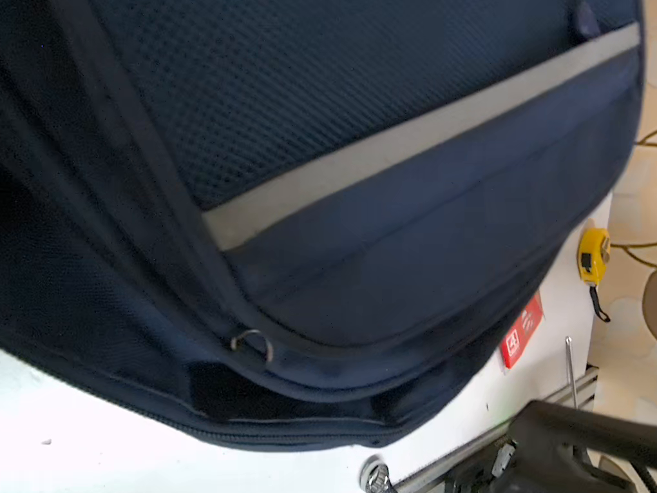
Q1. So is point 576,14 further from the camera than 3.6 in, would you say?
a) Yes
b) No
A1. a) Yes

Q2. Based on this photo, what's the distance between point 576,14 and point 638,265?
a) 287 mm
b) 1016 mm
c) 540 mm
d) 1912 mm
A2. c) 540 mm

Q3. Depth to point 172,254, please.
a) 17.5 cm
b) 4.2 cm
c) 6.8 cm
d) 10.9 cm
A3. d) 10.9 cm

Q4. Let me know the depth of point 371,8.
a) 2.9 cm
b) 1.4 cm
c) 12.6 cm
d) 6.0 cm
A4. c) 12.6 cm

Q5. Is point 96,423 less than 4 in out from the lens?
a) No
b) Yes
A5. a) No

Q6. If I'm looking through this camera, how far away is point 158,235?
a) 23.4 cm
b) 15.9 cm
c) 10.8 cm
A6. c) 10.8 cm

